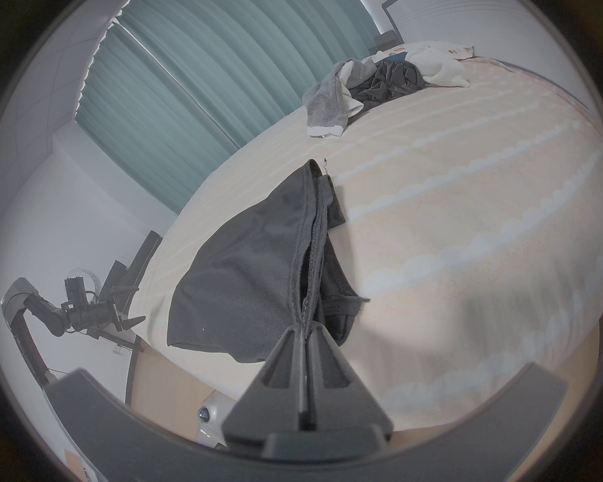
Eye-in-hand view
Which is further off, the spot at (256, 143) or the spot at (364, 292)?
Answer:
the spot at (256, 143)
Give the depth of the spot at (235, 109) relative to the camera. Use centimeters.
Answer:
120.8 centimeters
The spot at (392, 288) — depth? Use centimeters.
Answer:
10.1 centimeters
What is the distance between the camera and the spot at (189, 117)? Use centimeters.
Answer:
119.2 centimeters
